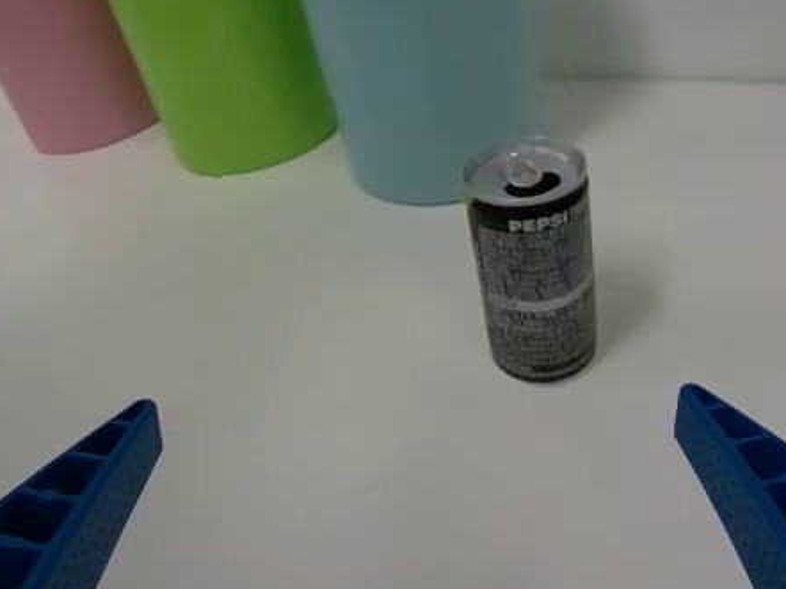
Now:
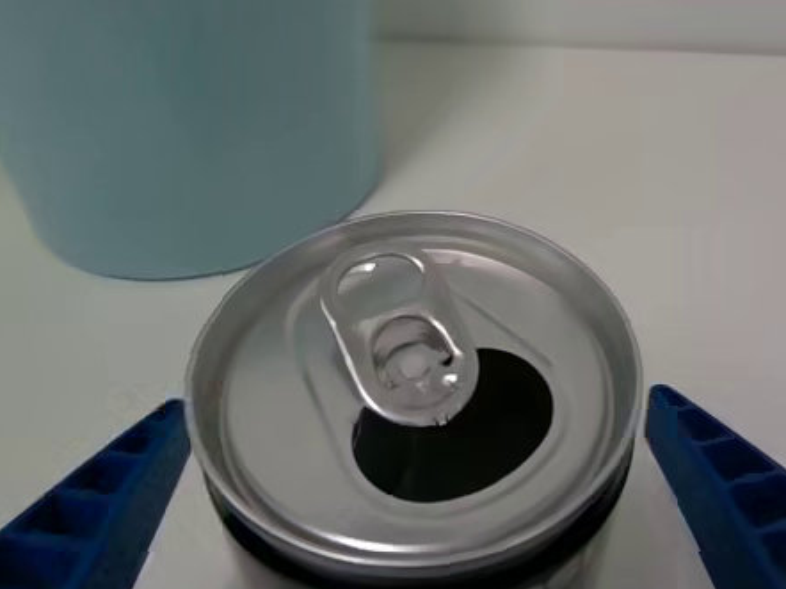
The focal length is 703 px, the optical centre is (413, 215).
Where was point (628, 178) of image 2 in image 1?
[698, 160]
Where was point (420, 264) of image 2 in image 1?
[532, 150]
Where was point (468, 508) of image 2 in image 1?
[532, 197]
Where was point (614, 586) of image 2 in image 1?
[629, 324]
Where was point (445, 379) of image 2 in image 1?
[533, 176]
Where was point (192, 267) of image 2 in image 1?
[439, 197]
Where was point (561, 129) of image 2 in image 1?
[664, 132]
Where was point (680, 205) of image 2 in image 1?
[726, 175]
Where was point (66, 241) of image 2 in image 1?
[376, 182]
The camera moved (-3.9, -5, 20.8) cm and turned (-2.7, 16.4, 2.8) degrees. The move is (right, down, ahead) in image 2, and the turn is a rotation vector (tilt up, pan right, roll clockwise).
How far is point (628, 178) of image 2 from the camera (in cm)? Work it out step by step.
In image 1: (698, 160)
Lens distortion: small
Corrected for the turn = (698, 160) rotated by (2.7, -16.4, -2.8) degrees = (480, 123)
Parallax in x = 480 − 628 = -148 px
Pixels from centre = 480 − 413 = 67 px
Depth = (focal length × move right − pixels from centre × move ahead) ÷ parallax = (703 × (-3.9) − 67 × 20.8) ÷ (-148) = (-2741.7 − 1393.6) ÷ (-148) = -4135.3 ÷ (-148) = 27.9 cm
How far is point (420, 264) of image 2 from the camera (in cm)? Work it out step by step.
In image 1: (532, 150)
Lens distortion: small
Corrected for the turn = (532, 150) rotated by (2.7, -16.4, -2.8) degrees = (325, 116)
Parallax in y = 116 − 264 = -148 px
Pixels from centre = 116 − 215 = -99 px
Depth = (focal length × move down − pixels from centre × move ahead) ÷ parallax = (703 × (-5) − (-99) × 20.8) ÷ (-148) = (-3515 − (-2059.2)) ÷ (-148) = -1455.8 ÷ (-148) = 9.8 cm
